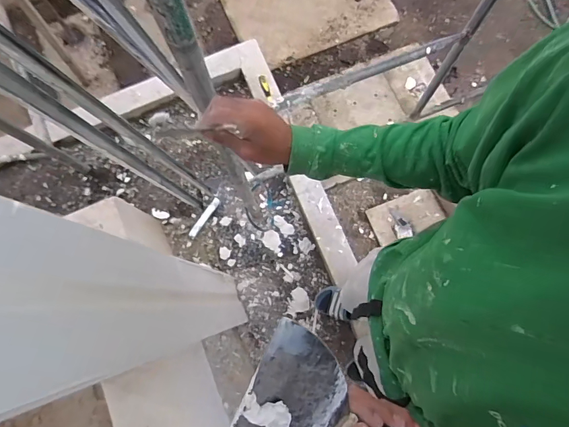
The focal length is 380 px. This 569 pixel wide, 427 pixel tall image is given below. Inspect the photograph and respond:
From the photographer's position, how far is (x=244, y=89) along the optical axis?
5.855ft

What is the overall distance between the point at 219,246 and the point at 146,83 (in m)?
0.80

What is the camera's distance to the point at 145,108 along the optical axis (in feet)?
5.64

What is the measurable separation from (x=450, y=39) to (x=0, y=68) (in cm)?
83.0

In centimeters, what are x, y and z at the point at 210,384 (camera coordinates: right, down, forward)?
(-26.1, 60.5, 132.6)

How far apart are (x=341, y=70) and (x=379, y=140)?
198.1cm

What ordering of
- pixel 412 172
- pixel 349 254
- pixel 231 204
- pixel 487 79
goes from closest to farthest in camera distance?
pixel 412 172 → pixel 349 254 → pixel 231 204 → pixel 487 79

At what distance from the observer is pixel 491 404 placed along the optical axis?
0.31m

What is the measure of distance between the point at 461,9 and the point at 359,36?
0.64m

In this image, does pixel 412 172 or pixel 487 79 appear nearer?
pixel 412 172

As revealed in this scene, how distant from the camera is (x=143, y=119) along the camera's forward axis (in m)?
1.75

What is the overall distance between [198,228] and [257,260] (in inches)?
11.13

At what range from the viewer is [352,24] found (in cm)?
238.4

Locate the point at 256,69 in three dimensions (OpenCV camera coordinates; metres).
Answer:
(-0.128, -0.652, 1.703)

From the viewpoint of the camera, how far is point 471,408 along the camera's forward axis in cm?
33.5

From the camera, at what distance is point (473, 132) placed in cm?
40.0

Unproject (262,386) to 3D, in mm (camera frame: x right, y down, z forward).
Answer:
(-15, 118, 256)

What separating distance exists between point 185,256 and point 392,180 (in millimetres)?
1205

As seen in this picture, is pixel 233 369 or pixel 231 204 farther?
pixel 231 204

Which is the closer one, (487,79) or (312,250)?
(312,250)

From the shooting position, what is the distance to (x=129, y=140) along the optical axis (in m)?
0.88

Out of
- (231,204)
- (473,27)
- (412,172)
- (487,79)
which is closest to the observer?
(412,172)

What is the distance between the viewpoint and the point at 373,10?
2.40m
